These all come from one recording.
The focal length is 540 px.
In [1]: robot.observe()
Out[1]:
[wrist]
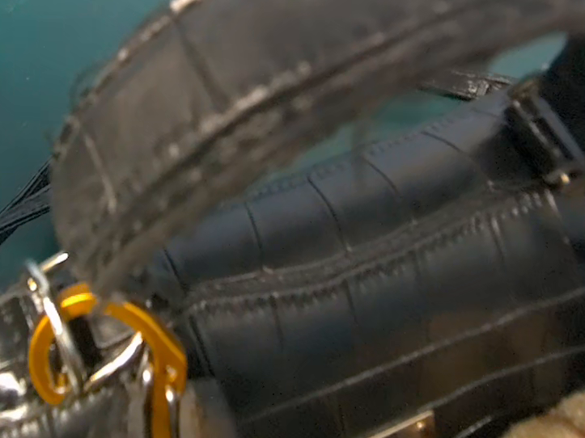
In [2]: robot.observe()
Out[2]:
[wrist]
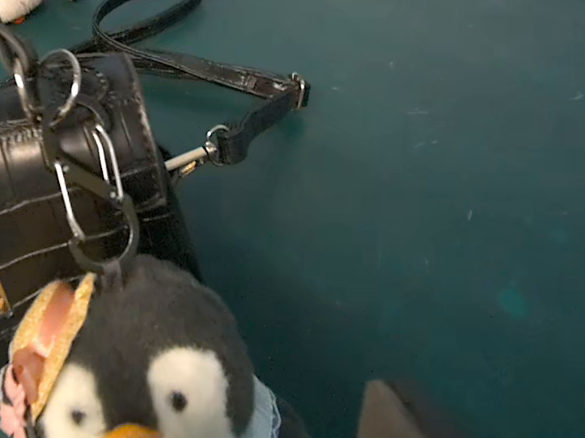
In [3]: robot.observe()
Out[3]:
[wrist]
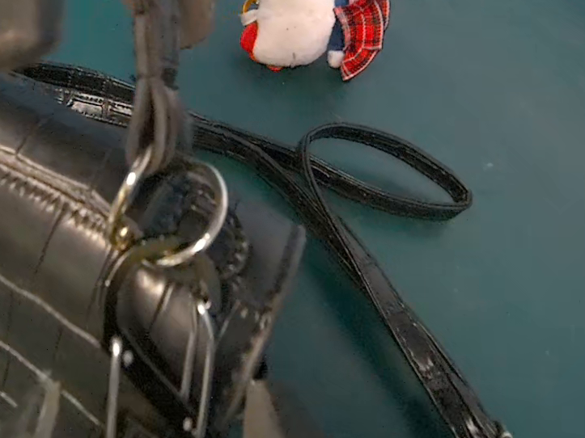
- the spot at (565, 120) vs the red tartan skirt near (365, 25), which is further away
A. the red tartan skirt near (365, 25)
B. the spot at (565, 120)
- B.
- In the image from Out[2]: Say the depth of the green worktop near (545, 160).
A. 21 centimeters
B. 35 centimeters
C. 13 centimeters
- B.
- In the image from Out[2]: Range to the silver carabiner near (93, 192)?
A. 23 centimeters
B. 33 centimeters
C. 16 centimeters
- C.
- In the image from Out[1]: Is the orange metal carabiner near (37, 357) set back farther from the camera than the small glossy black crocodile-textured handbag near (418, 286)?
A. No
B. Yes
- A.
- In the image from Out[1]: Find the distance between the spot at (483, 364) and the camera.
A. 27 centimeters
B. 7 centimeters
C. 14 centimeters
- C.
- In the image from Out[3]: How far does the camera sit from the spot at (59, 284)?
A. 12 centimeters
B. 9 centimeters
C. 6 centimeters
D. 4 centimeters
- A.
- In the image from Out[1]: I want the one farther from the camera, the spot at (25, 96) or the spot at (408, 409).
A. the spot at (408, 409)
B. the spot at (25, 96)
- B.
